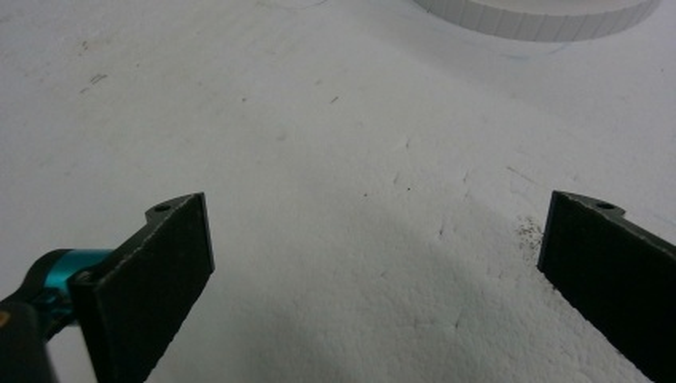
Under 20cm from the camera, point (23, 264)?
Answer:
Yes
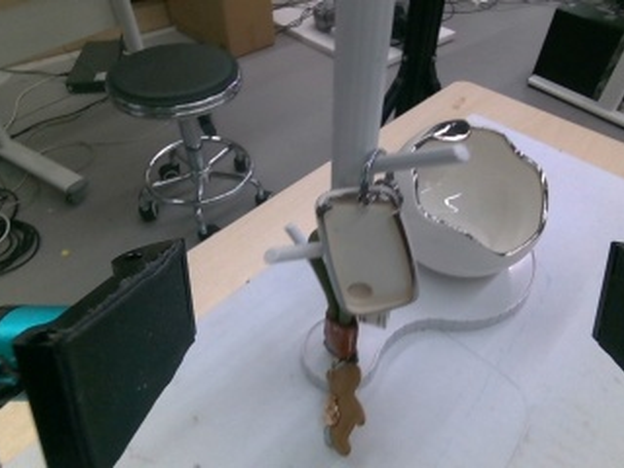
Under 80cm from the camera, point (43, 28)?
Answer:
No
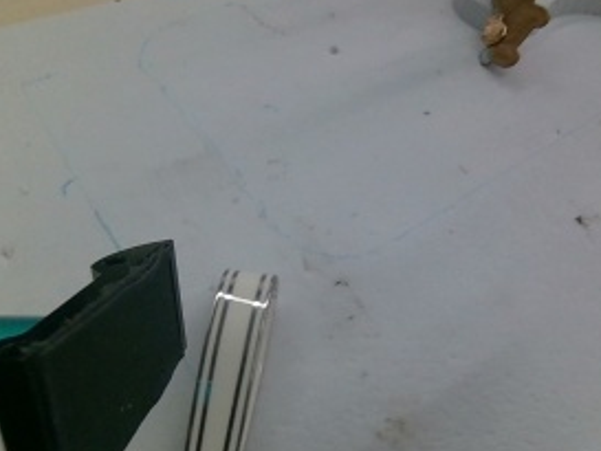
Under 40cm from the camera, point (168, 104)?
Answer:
Yes
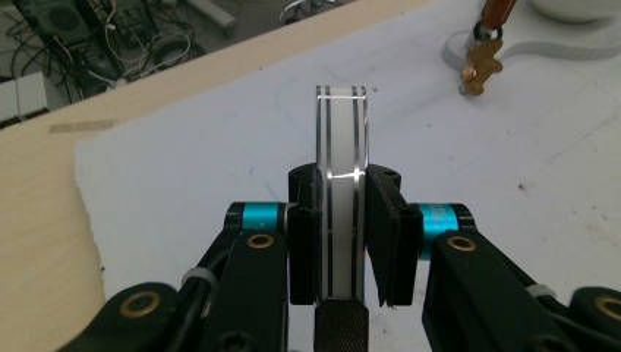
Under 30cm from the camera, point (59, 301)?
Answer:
Yes
